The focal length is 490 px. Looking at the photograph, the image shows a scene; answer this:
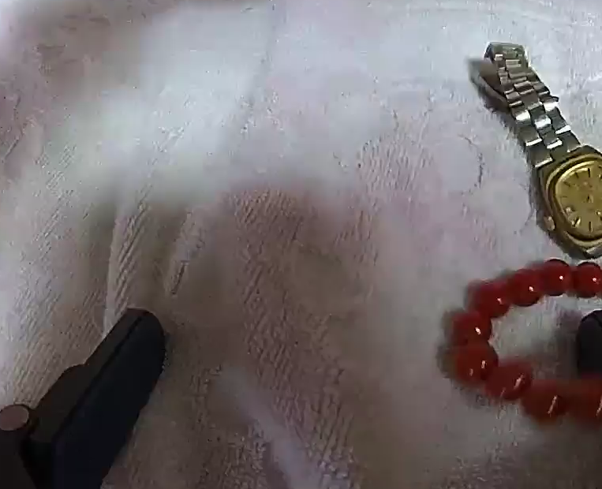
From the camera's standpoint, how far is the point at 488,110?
0.457 ft

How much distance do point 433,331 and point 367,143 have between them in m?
0.059

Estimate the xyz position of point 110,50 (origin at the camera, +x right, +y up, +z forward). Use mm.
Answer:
(-79, 75, 174)

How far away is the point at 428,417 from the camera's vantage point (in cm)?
9.5

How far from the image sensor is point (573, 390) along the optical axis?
8.7 centimetres

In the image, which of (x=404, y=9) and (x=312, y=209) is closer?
(x=312, y=209)

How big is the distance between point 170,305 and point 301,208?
0.042 metres

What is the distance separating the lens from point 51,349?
4.33 inches

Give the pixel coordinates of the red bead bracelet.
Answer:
(592, 360)

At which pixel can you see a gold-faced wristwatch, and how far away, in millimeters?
[583,199], 113 millimeters

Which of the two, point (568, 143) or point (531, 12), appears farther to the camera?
point (531, 12)

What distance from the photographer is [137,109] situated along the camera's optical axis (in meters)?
0.153

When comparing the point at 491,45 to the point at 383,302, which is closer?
the point at 383,302

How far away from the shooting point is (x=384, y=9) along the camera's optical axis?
0.576 ft

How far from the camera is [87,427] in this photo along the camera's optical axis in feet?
0.262

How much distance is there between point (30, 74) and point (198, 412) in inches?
5.92

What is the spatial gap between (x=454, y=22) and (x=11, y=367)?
0.192m

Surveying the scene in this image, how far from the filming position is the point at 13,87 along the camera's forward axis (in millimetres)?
162

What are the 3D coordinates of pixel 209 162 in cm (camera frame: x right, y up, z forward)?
(-2.7, 2.3, 13.7)
